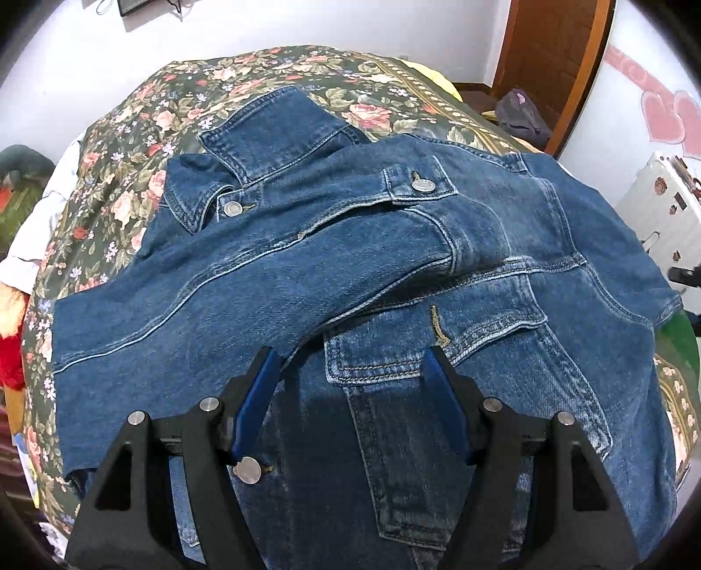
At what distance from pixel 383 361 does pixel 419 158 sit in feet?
0.541

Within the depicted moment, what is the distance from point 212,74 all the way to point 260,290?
591 mm

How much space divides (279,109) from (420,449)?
279 mm

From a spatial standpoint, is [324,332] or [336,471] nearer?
[336,471]

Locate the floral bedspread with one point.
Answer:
(132, 132)

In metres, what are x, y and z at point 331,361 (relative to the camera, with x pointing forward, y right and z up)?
(0.142, -0.011, -0.042)

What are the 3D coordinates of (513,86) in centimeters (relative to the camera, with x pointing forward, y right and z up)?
(132.4, 119.8, 146.0)

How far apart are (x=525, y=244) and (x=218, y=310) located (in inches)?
8.48

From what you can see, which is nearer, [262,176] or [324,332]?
[324,332]

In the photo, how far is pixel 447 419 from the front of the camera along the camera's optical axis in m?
0.080

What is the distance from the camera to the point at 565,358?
0.350ft

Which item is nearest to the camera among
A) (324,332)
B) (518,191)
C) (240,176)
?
(324,332)

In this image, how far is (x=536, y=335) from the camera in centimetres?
12.4

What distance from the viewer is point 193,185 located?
211mm

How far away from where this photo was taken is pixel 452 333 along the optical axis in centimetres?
13.2

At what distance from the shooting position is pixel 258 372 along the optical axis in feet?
0.304

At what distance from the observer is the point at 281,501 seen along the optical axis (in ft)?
0.324

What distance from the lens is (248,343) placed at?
146 mm
